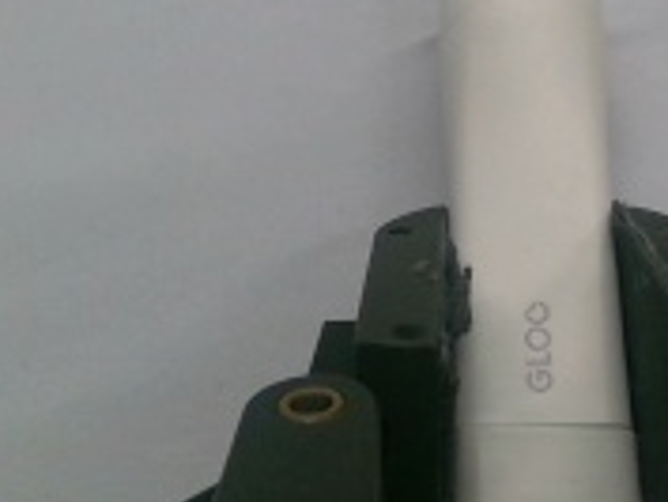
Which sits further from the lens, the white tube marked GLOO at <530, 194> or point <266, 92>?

Point <266, 92>.

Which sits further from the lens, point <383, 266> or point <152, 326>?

Point <152, 326>.

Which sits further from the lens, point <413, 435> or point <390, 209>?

Point <390, 209>.

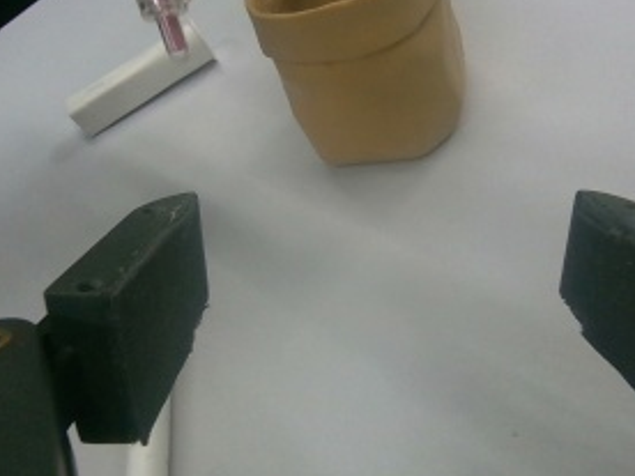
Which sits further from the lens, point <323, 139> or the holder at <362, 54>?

Point <323, 139>.

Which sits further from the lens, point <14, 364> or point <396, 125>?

Point <396, 125>.

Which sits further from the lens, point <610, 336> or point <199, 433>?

Point <199, 433>.

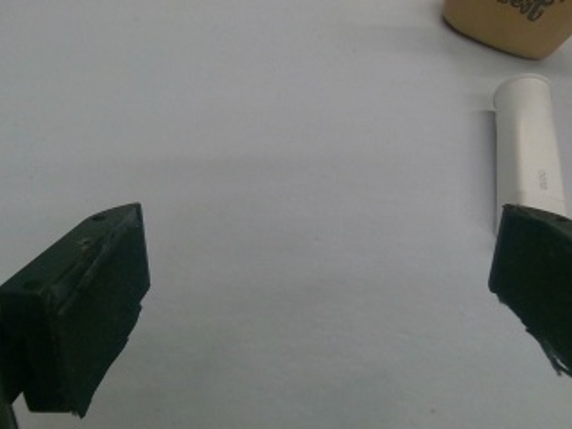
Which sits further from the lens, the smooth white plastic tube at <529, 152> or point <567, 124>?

Point <567, 124>.

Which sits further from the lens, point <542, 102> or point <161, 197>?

Point <542, 102>.

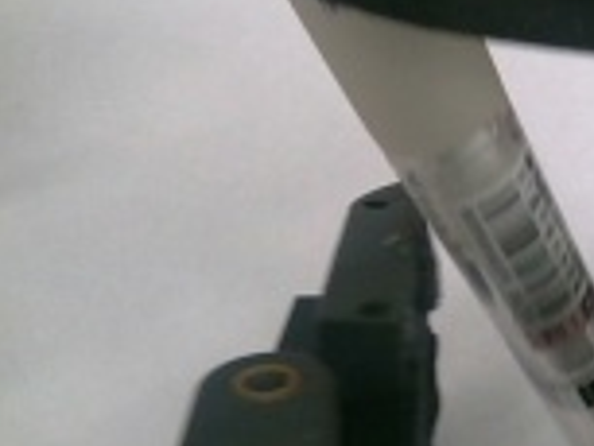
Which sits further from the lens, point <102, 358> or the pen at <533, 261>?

Point <102, 358>.

